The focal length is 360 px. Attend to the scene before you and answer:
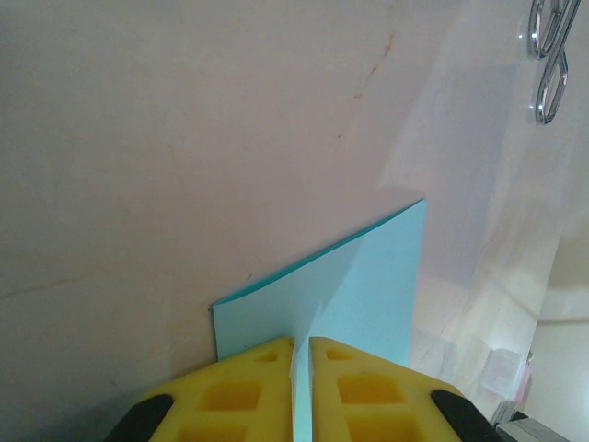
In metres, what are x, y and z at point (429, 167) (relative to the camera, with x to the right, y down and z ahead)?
(0.051, -0.020, 0.136)

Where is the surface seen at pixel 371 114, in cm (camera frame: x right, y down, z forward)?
(2.1, -2.9, 10.0)

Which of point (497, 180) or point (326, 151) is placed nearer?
point (326, 151)

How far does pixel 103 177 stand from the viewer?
53 mm

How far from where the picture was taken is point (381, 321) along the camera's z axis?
136 mm

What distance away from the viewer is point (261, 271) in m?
0.082

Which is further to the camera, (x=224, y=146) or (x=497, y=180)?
(x=497, y=180)

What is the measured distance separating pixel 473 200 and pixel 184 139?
165mm

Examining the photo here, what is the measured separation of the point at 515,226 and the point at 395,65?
0.232 meters

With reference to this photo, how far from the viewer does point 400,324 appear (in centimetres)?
15.1

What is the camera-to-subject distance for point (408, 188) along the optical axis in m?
0.127

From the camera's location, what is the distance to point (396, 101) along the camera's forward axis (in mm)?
108

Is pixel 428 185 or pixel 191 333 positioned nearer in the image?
pixel 191 333

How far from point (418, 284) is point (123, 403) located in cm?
12.4

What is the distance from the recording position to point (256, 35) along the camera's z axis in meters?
0.067

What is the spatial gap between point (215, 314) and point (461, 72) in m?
0.128

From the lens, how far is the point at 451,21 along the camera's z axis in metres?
0.123
